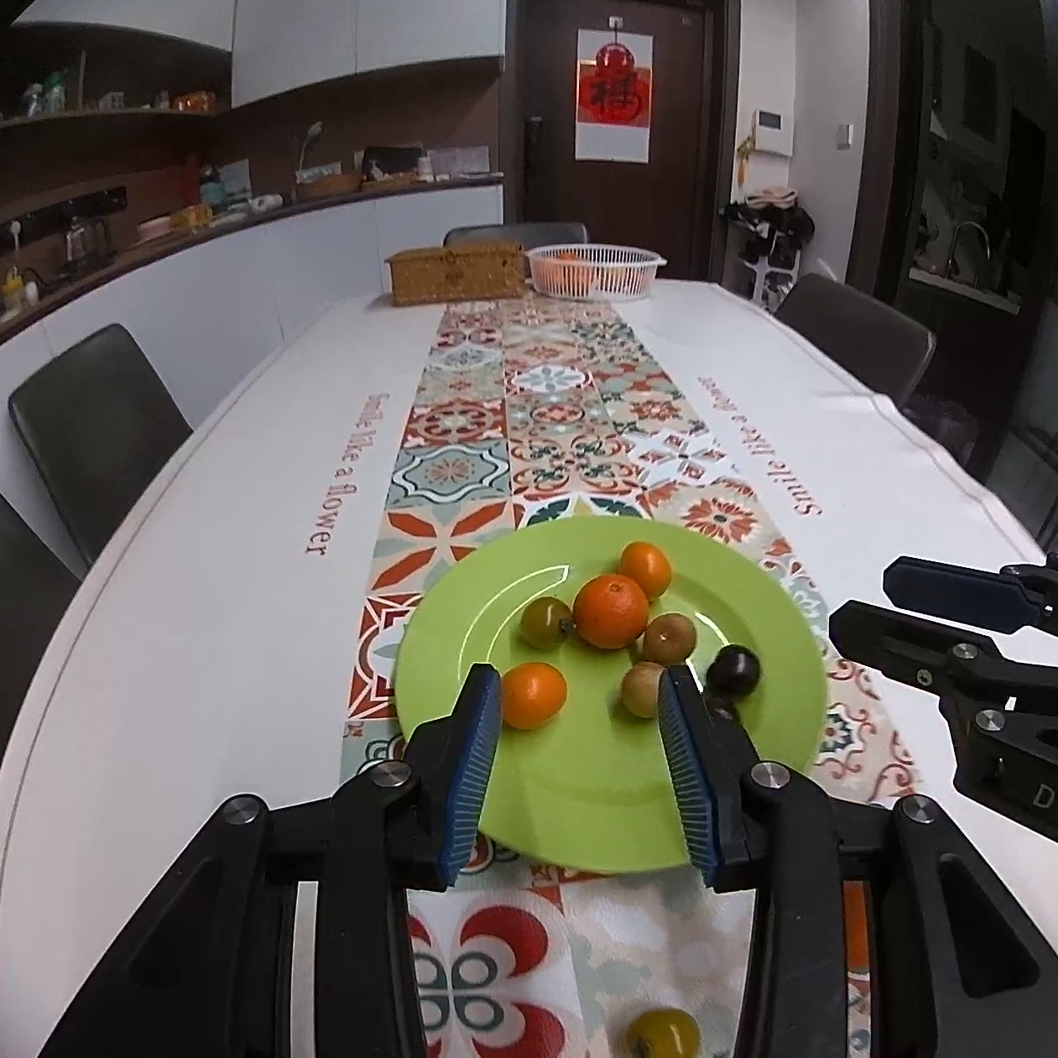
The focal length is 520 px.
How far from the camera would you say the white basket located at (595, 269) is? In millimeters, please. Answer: about 838 mm
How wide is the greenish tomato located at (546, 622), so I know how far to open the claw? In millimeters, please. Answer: about 27 mm
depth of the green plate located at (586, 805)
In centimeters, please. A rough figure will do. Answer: about 20 cm
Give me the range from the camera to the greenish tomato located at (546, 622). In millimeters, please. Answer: about 259 mm
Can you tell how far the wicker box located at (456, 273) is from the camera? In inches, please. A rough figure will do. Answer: about 33 in
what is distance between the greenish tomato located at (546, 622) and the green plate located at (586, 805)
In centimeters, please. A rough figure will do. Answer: about 9 cm
